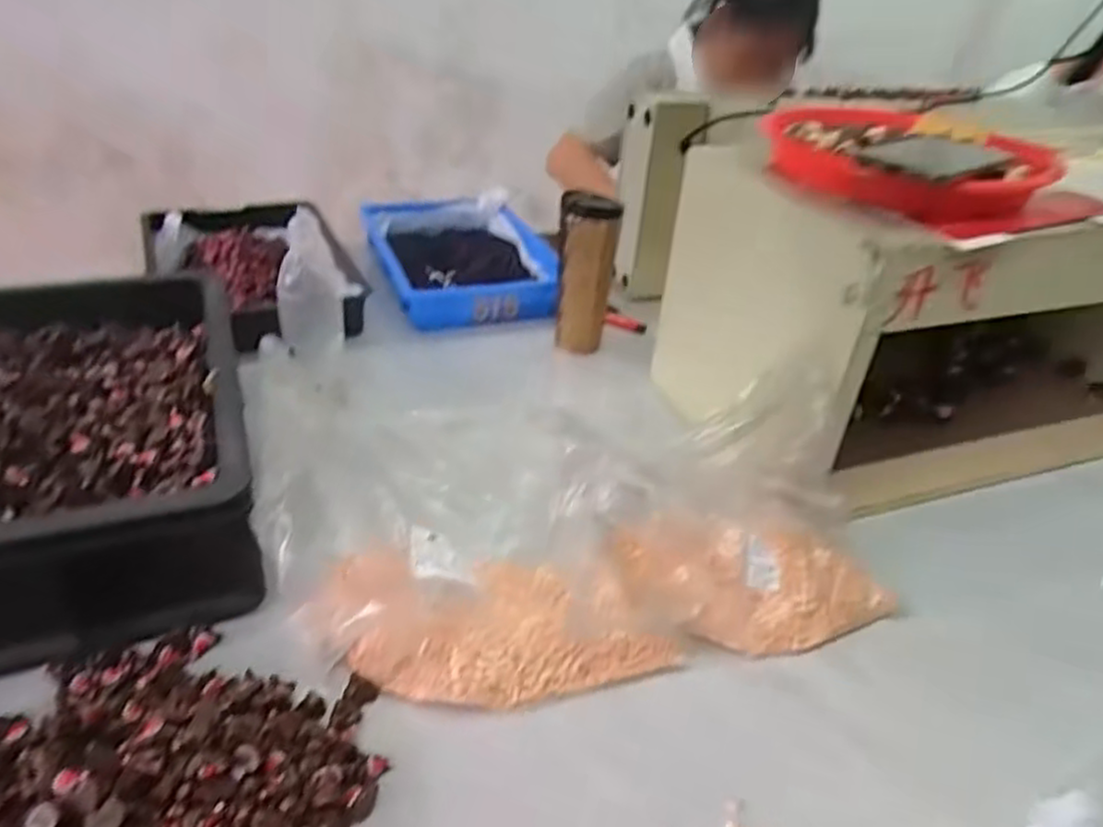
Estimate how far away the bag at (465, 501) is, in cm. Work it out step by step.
Edges: (254, 529), (678, 643)
Real span ≈ 37.7 cm
Span in pixels = √((678 − 254)² + (643 − 529)²) = 439 px
Focal length ≈ 730 px
Depth = focal length × real span ÷ span in pixels = 730 × 37.7 ÷ 439 = 62.7 cm
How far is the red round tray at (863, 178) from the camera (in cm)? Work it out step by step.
Edges: (760, 124), (1031, 196)
Real span ≈ 25.7 cm
Span in pixels = √((1031 − 760)² + (196 − 124)²) = 280 px
Depth = focal length × real span ÷ span in pixels = 730 × 25.7 ÷ 280 = 67.0 cm
